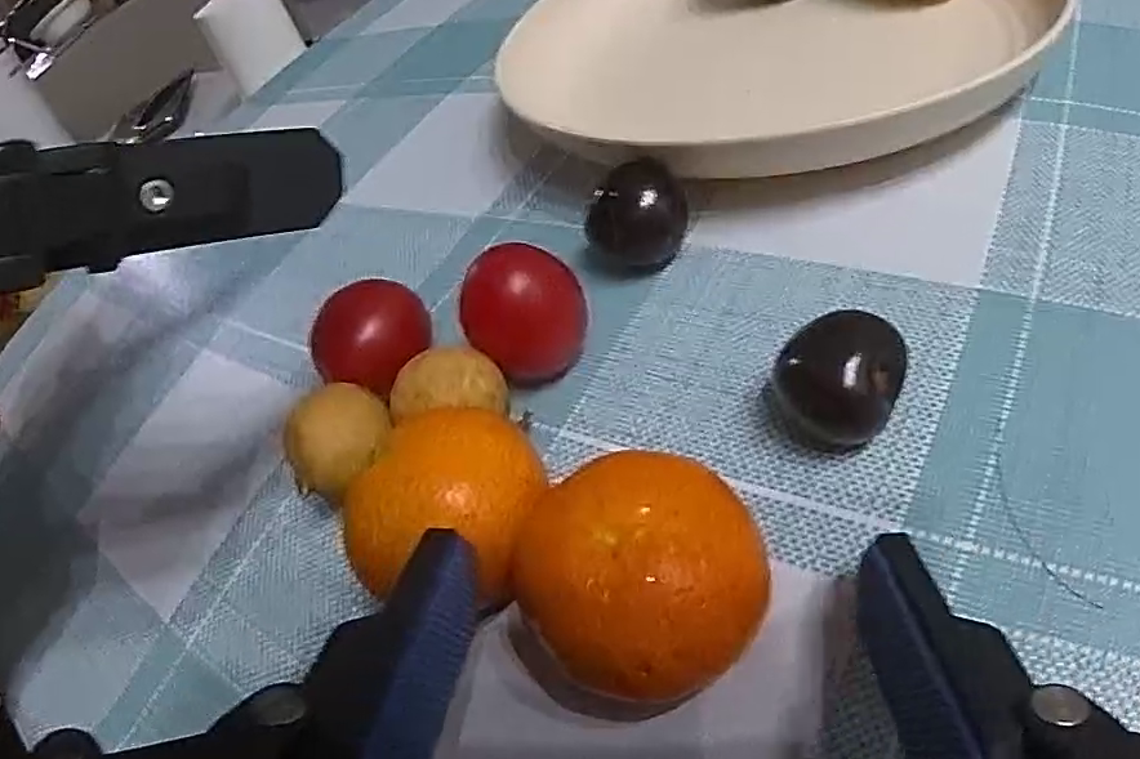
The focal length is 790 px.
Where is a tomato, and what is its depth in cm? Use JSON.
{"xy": [517, 300], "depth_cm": 16.7}
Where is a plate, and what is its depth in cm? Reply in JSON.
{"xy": [646, 50], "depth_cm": 28.4}
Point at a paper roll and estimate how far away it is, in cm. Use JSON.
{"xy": [245, 22], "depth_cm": 54.9}
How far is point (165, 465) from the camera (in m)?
0.206
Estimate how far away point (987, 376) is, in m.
0.153
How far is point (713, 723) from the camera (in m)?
0.122
